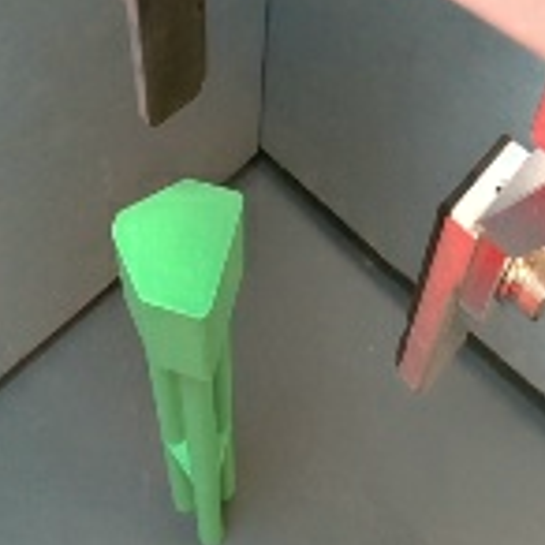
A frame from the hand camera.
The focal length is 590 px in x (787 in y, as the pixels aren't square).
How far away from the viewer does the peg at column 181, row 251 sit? 0.178 metres
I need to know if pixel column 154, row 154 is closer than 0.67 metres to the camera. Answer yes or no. yes
